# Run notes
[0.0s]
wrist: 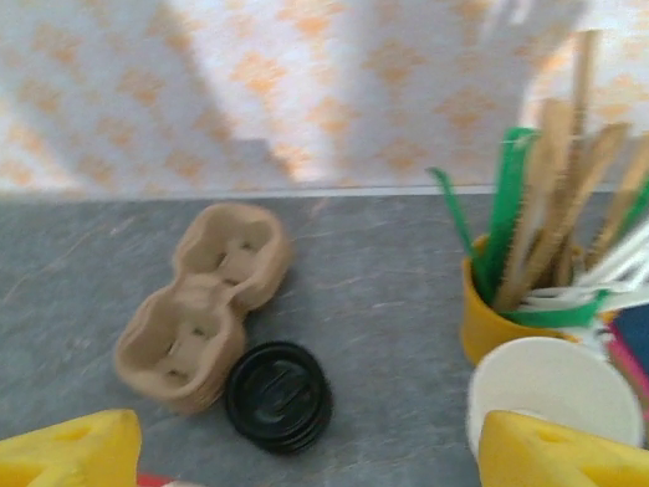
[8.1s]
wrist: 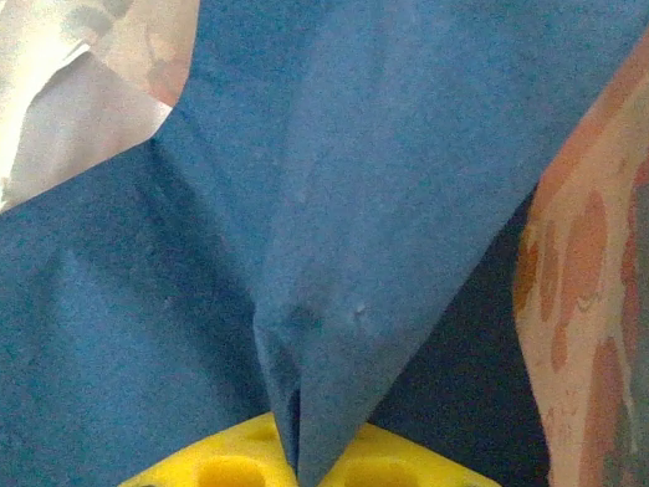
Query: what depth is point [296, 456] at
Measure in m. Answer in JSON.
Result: {"estimate_m": 0.068}
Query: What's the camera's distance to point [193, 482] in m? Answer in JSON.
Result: {"estimate_m": 0.064}
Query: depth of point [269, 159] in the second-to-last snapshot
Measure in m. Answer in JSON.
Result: {"estimate_m": 0.620}
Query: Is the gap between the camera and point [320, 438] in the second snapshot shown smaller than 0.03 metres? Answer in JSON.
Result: {"estimate": false}
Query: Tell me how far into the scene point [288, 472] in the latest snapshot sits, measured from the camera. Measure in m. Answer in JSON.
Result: {"estimate_m": 0.067}
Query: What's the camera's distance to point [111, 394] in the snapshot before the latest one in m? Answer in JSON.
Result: {"estimate_m": 0.513}
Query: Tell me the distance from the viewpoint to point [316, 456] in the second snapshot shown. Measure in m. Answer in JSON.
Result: {"estimate_m": 0.072}
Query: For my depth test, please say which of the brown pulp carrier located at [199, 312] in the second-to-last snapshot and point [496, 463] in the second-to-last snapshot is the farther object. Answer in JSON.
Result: {"estimate": "brown pulp carrier located at [199, 312] in the second-to-last snapshot"}
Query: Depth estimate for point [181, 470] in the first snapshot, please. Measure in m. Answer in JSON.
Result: {"estimate_m": 0.453}
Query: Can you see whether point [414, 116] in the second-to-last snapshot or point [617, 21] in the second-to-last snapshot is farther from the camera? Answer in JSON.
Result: {"estimate": "point [414, 116] in the second-to-last snapshot"}
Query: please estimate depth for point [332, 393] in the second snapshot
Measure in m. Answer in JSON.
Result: {"estimate_m": 0.072}
